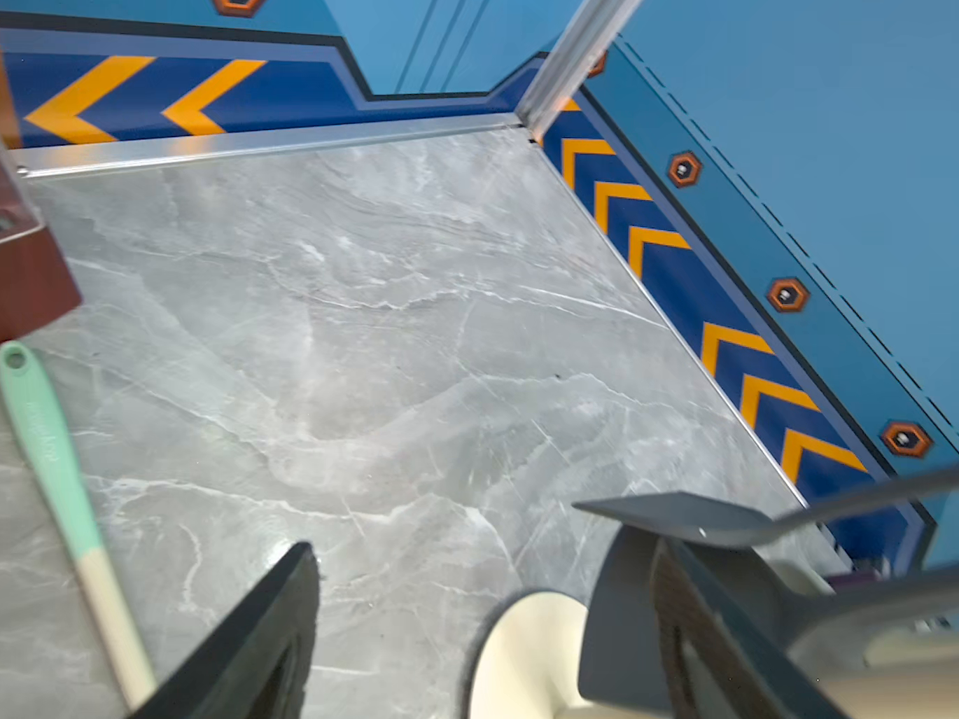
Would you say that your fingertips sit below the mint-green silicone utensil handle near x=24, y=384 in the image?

yes

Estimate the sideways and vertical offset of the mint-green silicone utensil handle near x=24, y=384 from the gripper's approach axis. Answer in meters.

left 0.241, then down 0.059

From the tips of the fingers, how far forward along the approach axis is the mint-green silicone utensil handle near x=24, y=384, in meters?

0.137

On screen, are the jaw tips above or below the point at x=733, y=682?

above

